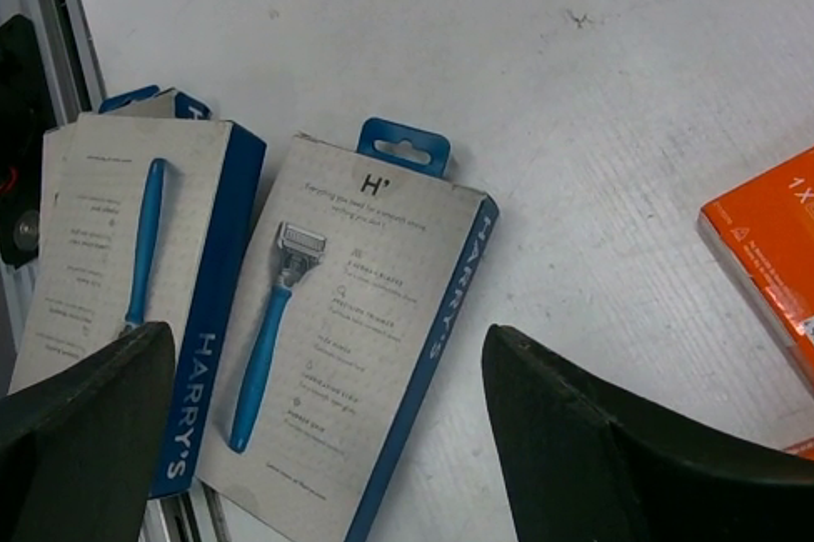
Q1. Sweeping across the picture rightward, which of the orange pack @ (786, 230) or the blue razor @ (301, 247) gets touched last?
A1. the orange pack

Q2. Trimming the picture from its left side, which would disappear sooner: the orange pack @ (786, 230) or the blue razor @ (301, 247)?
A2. the blue razor

